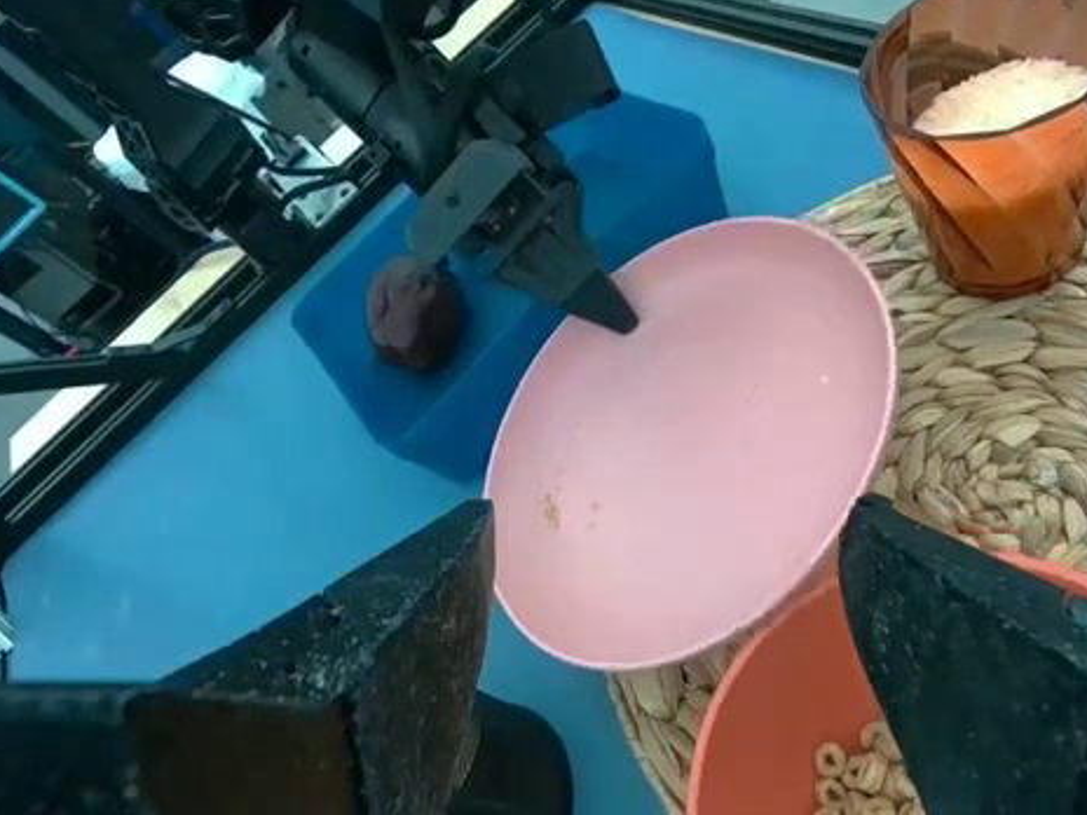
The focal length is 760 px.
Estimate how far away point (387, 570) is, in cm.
8.0
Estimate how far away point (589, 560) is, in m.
0.306
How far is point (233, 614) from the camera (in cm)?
48.2
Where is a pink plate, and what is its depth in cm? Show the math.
Location: (692, 439)
Opposite edges: (562, 656), (815, 229)
Size in the image = √((815 - 562)² + (656 - 229)²) = 496 px
Physical size ≈ 18.9 cm
Distance = focal length × physical size / size in the image = 760 × 18.9 / 496 = 29.0 cm
